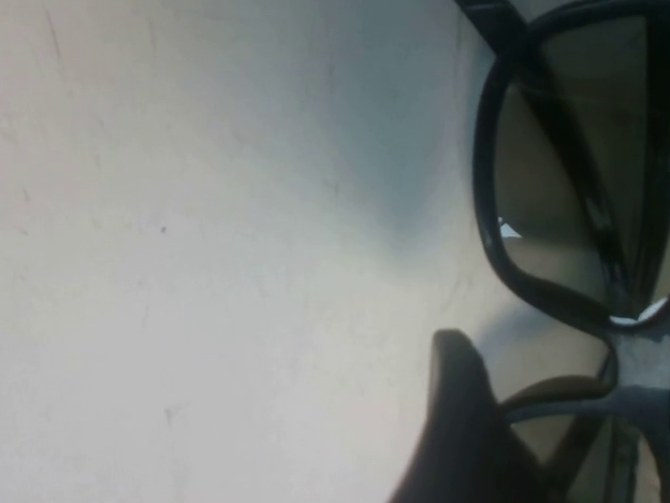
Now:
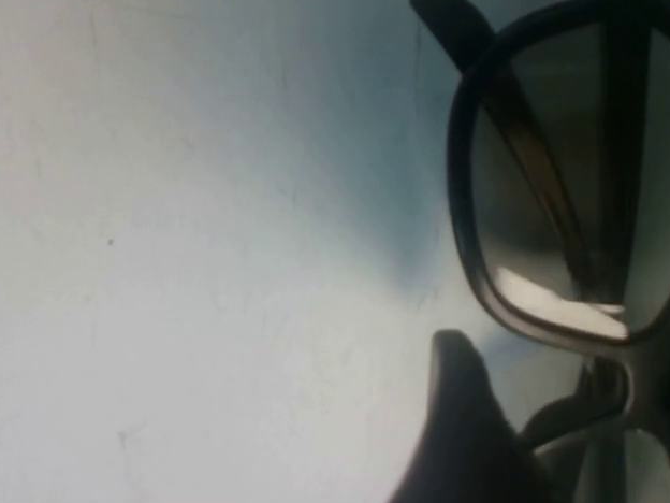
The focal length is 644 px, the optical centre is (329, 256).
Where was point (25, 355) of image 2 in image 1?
[81, 337]
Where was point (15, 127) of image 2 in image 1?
[77, 122]
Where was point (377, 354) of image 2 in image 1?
[412, 338]
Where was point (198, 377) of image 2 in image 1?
[242, 359]
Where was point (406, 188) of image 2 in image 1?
[442, 180]
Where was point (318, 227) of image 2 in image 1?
[358, 217]
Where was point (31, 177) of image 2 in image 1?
[91, 170]
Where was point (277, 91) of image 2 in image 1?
[322, 88]
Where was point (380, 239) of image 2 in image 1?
[417, 228]
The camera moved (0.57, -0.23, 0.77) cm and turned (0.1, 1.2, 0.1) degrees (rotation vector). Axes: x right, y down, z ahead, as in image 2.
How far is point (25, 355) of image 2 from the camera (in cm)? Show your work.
In image 1: (81, 337)
Lens distortion: small
Corrected for the turn = (81, 337) rotated by (-0.1, -1.2, -0.1) degrees = (65, 339)
Shift in x = 65 - 25 = 40 px
Pixels from centre = 65 - 329 = -264 px
Depth = (focal length * move right - pixels from centre * move ahead) / shift = (644 * 0.57 - (-264) * 0.77) / 40 = (367.08 - (-203.28)) / 40 = 570.36 / 40 = 14.3 cm
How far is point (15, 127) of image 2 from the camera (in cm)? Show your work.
In image 1: (77, 122)
Lens distortion: small
Corrected for the turn = (77, 122) rotated by (-0.1, -1.2, -0.1) degrees = (61, 122)
Shift in x = 61 - 15 = 46 px
Pixels from centre = 61 - 329 = -268 px
Depth = (focal length * move right - pixels from centre * move ahead) / shift = (644 * 0.57 - (-268) * 0.77) / 46 = (367.08 - (-206.36)) / 46 = 573.44 / 46 = 12.5 cm
